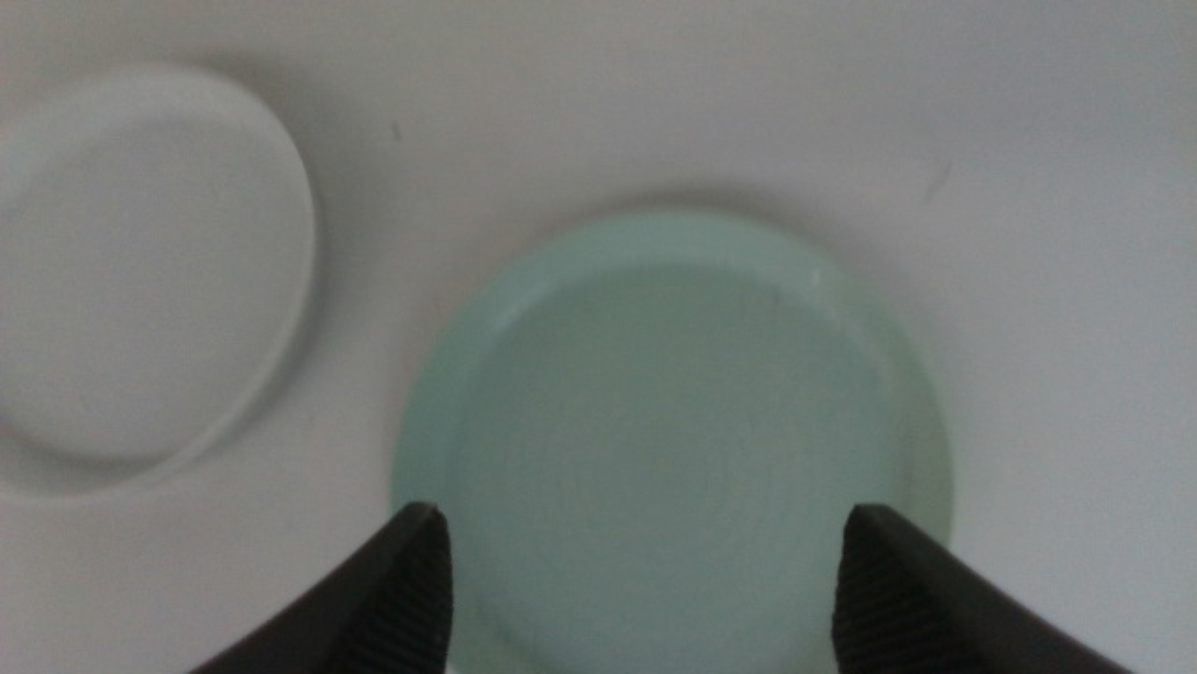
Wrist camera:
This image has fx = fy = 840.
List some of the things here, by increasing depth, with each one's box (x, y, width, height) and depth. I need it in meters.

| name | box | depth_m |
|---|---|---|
| light green plate | [393, 210, 559, 464] | 0.301 |
| white plate | [0, 66, 318, 436] | 0.366 |

